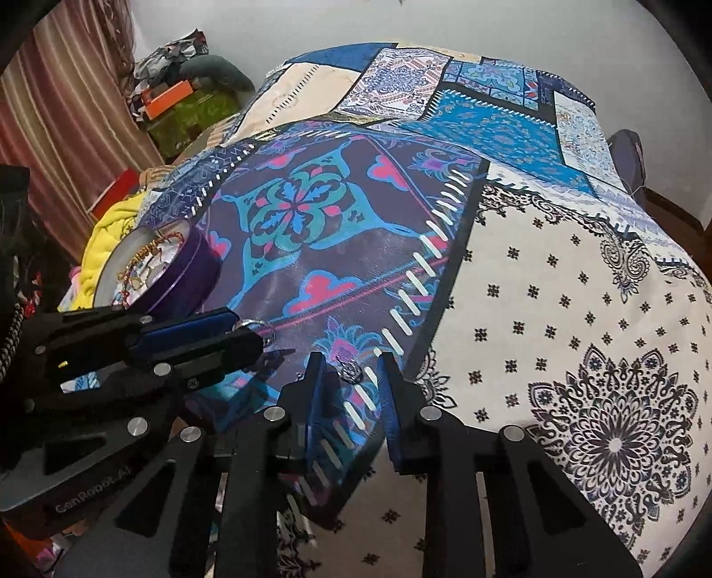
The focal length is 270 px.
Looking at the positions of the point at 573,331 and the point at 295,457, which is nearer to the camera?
the point at 295,457

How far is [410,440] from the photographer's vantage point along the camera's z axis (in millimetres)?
69

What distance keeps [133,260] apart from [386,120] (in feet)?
0.952

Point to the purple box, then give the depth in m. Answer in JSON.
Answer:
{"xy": [186, 271], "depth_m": 0.137}

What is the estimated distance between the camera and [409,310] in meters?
0.127

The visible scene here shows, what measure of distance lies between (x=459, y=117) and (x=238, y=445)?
479 mm

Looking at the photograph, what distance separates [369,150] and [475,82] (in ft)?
1.367

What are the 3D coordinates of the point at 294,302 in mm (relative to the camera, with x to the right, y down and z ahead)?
(-27, 4, 140)

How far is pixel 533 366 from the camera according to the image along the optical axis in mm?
104

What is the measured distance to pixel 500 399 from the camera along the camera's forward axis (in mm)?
103

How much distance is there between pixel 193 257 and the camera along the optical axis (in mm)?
141

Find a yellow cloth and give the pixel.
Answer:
(110, 227)

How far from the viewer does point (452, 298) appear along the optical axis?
123mm

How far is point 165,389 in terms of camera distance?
0.072 m

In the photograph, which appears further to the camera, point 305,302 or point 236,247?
point 236,247

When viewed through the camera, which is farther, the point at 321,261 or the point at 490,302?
the point at 321,261

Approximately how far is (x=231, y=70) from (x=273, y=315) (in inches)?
65.12

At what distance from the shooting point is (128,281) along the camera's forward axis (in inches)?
5.68

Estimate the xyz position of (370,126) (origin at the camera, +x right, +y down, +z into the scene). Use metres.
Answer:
(0.024, -0.169, 0.240)
